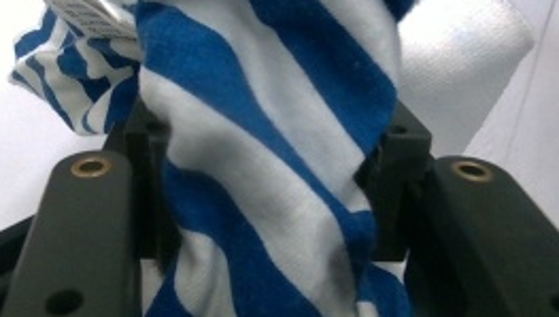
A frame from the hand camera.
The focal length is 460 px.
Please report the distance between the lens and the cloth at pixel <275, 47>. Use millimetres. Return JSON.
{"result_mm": 78}
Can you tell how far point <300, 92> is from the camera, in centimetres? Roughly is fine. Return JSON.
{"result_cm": 8}
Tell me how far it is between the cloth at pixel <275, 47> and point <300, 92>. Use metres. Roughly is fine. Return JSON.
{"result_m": 0.01}
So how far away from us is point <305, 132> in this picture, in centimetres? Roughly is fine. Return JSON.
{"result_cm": 8}
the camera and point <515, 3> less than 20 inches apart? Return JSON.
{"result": true}
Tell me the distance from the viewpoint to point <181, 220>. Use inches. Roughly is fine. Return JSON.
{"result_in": 3}
